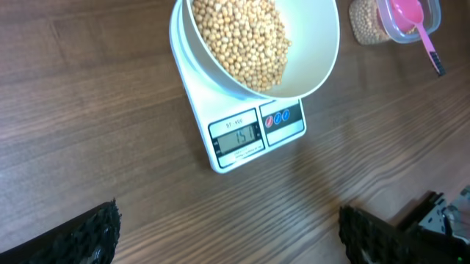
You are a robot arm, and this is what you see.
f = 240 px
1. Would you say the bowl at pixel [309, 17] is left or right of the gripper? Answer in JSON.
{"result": "right"}
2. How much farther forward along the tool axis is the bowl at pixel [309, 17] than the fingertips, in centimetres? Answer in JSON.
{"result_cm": 23.2}
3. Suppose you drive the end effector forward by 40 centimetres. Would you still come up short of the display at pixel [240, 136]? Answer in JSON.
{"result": false}
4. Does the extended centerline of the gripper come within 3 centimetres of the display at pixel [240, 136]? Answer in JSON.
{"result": false}
